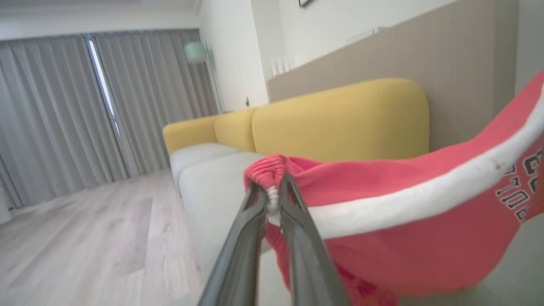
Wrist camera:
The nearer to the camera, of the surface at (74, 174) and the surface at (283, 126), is the surface at (283, 126).
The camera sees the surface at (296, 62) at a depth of 1.84 m.
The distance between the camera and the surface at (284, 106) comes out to 1.22 m.
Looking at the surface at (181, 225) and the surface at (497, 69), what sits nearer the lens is the surface at (497, 69).
